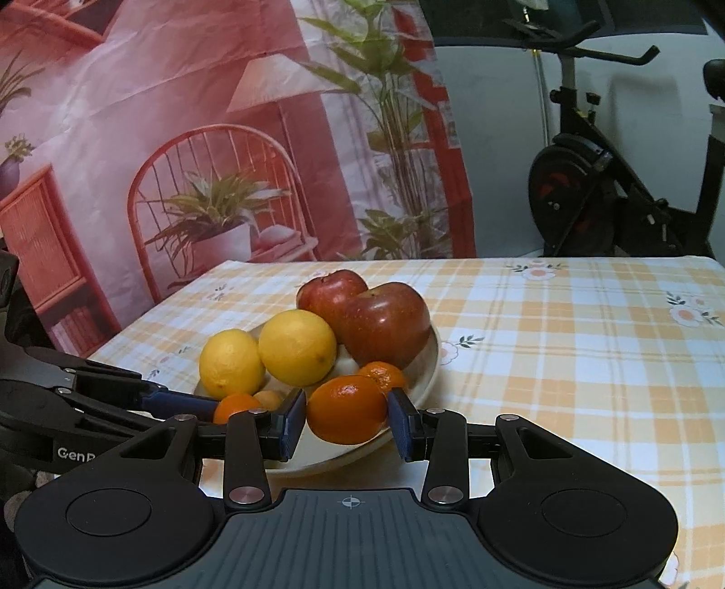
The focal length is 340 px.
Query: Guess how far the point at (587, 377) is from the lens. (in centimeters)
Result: 18.3 centimeters
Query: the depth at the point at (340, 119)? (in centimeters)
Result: 72.5 centimeters
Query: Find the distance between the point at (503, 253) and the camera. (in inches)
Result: 55.7 inches
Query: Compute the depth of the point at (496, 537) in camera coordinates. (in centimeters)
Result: 4.4 centimeters
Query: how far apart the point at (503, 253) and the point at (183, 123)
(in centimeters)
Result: 135.8 centimeters
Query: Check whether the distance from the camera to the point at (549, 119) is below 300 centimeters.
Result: yes
